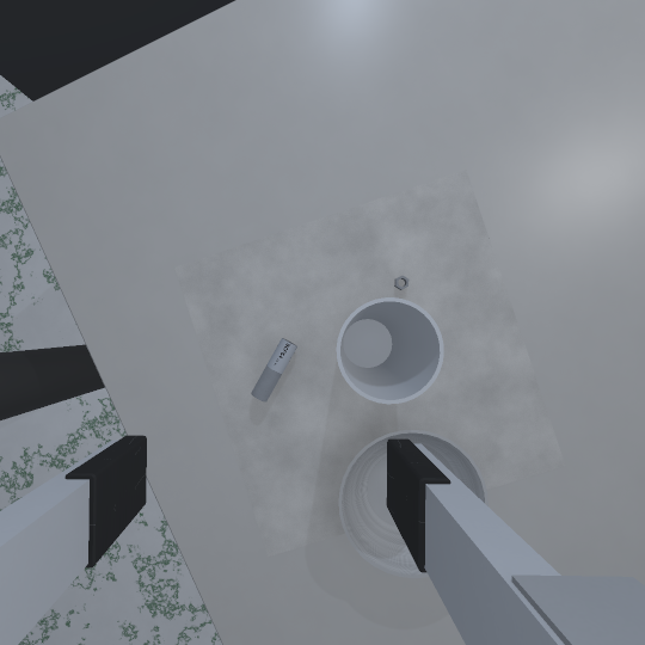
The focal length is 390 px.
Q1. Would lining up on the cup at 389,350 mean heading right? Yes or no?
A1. yes

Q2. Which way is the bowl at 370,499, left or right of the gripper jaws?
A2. right

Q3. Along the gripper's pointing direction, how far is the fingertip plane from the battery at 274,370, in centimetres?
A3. 24.1 cm

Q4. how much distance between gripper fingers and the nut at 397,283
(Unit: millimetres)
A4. 290 mm

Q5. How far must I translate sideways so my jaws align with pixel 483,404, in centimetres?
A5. 20.3 cm right

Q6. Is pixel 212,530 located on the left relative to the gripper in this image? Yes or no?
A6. yes

